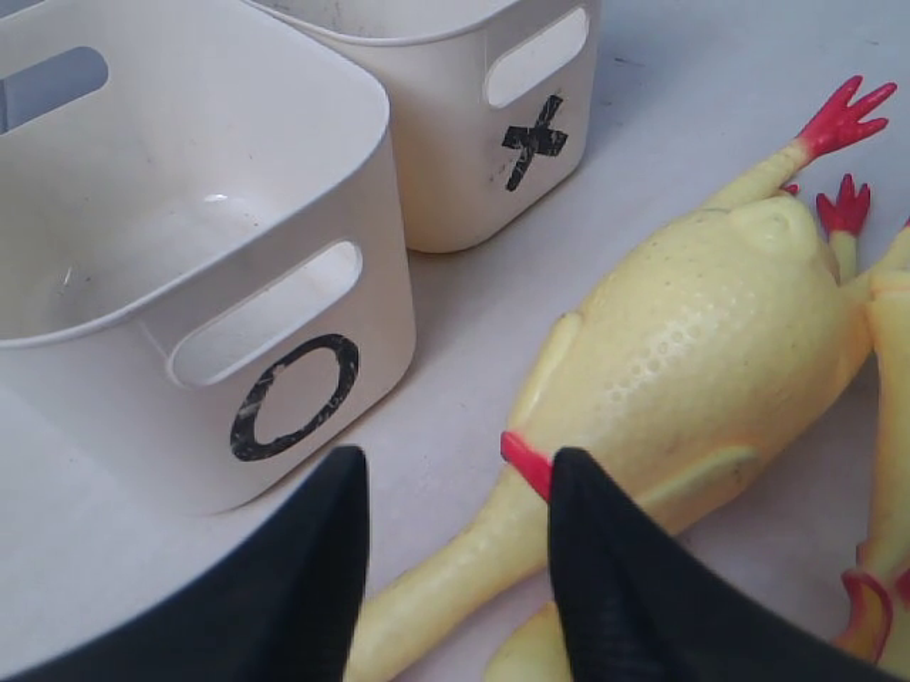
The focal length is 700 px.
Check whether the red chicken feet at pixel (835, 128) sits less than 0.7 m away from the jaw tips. yes
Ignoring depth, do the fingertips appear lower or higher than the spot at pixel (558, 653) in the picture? higher
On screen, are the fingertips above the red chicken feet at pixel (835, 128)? no
